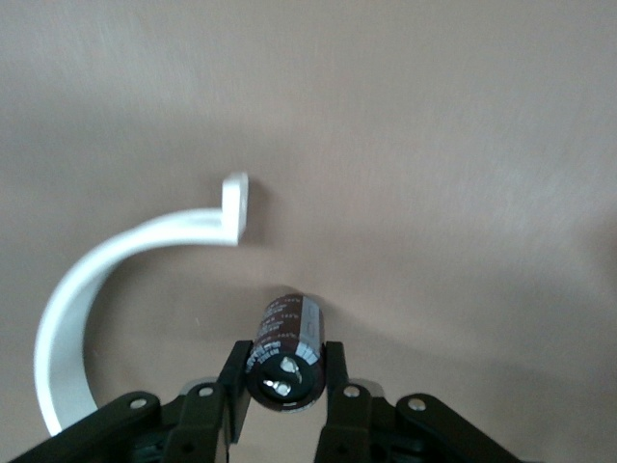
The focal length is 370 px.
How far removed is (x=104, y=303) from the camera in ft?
0.61

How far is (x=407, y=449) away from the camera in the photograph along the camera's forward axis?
0.343 ft

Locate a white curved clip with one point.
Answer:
(72, 289)

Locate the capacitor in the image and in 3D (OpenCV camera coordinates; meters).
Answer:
(286, 348), at (-0.008, 0.039, 0.128)

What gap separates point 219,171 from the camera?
0.17m

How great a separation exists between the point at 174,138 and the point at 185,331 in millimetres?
94

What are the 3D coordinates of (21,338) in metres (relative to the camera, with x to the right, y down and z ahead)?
(-0.149, 0.052, 0.190)

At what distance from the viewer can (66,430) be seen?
98 mm

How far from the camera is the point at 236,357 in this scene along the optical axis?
14.6cm

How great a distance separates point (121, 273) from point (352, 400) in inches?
5.09

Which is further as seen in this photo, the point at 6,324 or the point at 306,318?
the point at 6,324

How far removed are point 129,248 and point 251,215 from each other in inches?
2.11

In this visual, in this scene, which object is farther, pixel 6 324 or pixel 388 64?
pixel 6 324

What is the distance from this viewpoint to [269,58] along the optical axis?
16.2cm

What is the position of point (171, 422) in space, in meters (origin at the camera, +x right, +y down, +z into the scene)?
(-0.041, 0.055, 0.109)

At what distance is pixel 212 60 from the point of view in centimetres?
16.3

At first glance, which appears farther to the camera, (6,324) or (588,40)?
(6,324)

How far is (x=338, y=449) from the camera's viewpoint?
0.09m

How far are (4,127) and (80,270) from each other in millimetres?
79
